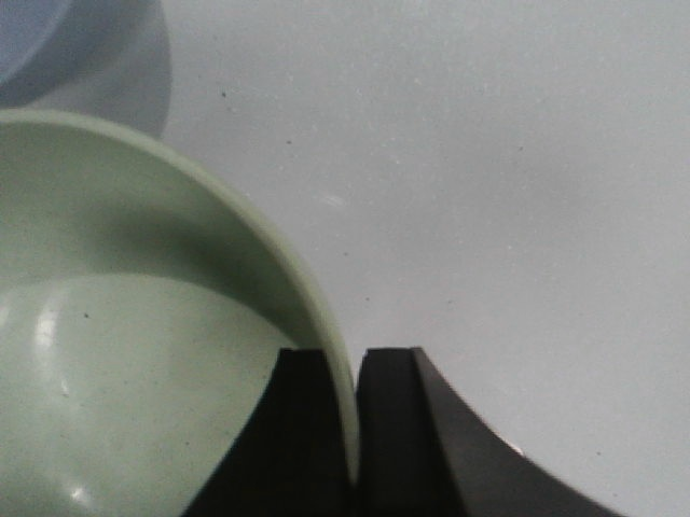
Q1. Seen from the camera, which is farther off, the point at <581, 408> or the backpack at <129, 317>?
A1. I don't see any backpack in this image.

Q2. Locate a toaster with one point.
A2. I can't tell, because I don't see any toaster.

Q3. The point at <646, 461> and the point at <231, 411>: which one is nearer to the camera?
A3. Should be the point at <231, 411>.

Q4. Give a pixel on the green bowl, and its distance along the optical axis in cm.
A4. <130, 357>, 15.8 centimetres

